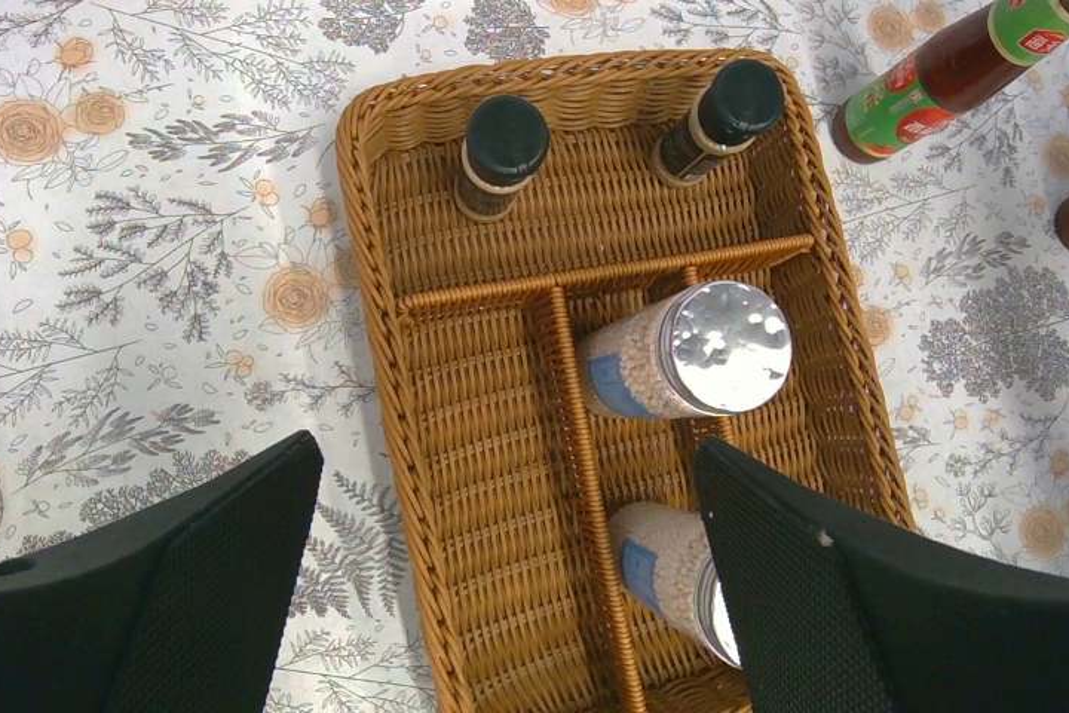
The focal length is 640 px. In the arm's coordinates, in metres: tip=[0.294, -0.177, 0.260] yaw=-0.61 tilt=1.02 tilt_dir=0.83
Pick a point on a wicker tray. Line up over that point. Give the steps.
Wicker tray: at (517, 468)
Spot straight below the gripper: (432, 445)
Gap right in the picture ~ 0.053 m
Gap up in the picture ~ -0.014 m
Picture right, in the arm's axes = (cos(yaw), sin(yaw)) = (cos(-0.61), sin(-0.61)) = (0.820, -0.573)
Picture up, in the arm's axes = (-sin(yaw), cos(yaw)) = (0.573, 0.820)
Move = gap right * picture right + gap up * picture up = 0.053 * (0.820, -0.573) + (-0.014) * (0.573, 0.820) = (0.035, -0.042) m
Goal = tip + move = (0.294, -0.177) + (0.035, -0.042) = (0.329, -0.219) m
Length of the move = sqrt(0.035**2 + (-0.042)**2) = 0.055 m
Lined up already (within 0.02 m)? 0.055 >= 0.02, so no
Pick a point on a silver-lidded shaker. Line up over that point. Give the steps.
Silver-lidded shaker: at (692, 360)
Spot straight below the gripper: (432, 445)
Gap right in the picture ~ 0.095 m
Gap up in the picture ~ 0.035 m
Picture right, in the arm's axes = (cos(yaw), sin(yaw)) = (cos(-0.61), sin(-0.61)) = (0.820, -0.573)
Picture up, in the arm's axes = (-sin(yaw), cos(yaw)) = (0.573, 0.820)
Move = gap right * picture right + gap up * picture up = 0.095 * (0.820, -0.573) + 0.035 * (0.573, 0.820) = (0.098, -0.026) m
Goal = tip + move = (0.294, -0.177) + (0.098, -0.026) = (0.392, -0.203) m
Length of the move = sqrt(0.098**2 + (-0.026)**2) = 0.101 m
Lined up already (within 0.02 m)? 0.101 >= 0.02, so no
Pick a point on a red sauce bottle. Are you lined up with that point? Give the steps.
Red sauce bottle: at (976, 55)
Spot straight below the gripper: (432, 445)
Gap right in the picture ~ 0.299 m
Gap up in the picture ~ 0.222 m
Picture right, in the arm's axes = (cos(yaw), sin(yaw)) = (cos(-0.61), sin(-0.61)) = (0.820, -0.573)
Picture up, in the arm's axes = (-sin(yaw), cos(yaw)) = (0.573, 0.820)
Move = gap right * picture right + gap up * picture up = 0.299 * (0.820, -0.573) + 0.222 * (0.573, 0.820) = (0.372, 0.011) m
Goal = tip + move = (0.294, -0.177) + (0.372, 0.011) = (0.666, -0.166) m
Length of the move = sqrt(0.372**2 + 0.011**2) = 0.372 m
Lined up (within 0.02 m)? 0.372 >= 0.02, so no
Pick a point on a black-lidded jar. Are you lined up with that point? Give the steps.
Black-lidded jar: at (508, 132)
Spot straight below the gripper: (432, 445)
Gap right in the picture ~ 0.026 m
Gap up in the picture ~ 0.148 m
Picture right, in the arm's axes = (cos(yaw), sin(yaw)) = (cos(-0.61), sin(-0.61)) = (0.820, -0.573)
Picture up, in the arm's axes = (-sin(yaw), cos(yaw)) = (0.573, 0.820)
Move = gap right * picture right + gap up * picture up = 0.026 * (0.820, -0.573) + 0.148 * (0.573, 0.820) = (0.106, 0.106) m
Goal = tip + move = (0.294, -0.177) + (0.106, 0.106) = (0.400, -0.071) m
Length of the move = sqrt(0.106**2 + 0.106**2) = 0.150 m
Lined up (within 0.02 m)? 0.150 >= 0.02, so no
